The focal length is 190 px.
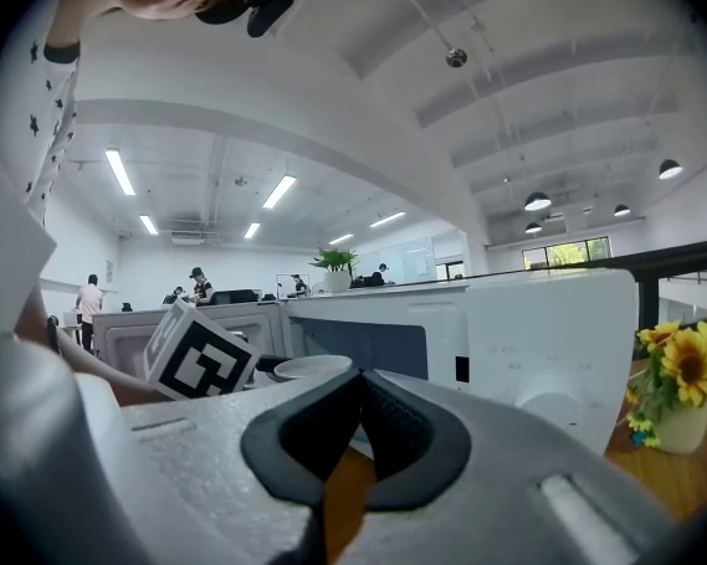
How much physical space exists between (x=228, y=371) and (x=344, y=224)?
20.980 feet

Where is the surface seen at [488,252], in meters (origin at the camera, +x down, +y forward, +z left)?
(-0.941, 5.102, -4.271)

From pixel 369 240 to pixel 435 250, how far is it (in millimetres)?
2084

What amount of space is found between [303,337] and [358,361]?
0.627ft

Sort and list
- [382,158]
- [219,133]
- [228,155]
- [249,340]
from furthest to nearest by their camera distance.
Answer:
[228,155] → [382,158] → [219,133] → [249,340]

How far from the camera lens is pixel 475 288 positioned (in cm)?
10.0

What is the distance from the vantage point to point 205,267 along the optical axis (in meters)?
4.852

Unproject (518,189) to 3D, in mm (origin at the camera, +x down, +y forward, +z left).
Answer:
(-2627, 3875, -4611)

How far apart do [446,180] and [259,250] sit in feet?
18.228

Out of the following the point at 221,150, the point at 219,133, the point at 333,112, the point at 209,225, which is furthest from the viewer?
the point at 209,225

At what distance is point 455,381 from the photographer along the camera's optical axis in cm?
13.8

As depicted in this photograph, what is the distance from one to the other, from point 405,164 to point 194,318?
2707 mm

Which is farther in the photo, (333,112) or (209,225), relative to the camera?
(209,225)

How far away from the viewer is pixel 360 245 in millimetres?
6091

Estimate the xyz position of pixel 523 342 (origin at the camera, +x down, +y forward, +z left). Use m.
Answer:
(0.033, 0.078, -0.092)

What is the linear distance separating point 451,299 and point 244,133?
1.669 meters

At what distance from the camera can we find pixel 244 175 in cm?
332.8

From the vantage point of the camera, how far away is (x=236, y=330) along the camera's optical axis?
306 millimetres

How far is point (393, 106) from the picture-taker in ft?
7.052

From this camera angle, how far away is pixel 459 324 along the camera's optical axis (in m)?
0.134

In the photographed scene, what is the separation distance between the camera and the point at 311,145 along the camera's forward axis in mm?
1313

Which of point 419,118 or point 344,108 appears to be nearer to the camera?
point 344,108

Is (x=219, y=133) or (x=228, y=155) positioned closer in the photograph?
(x=219, y=133)
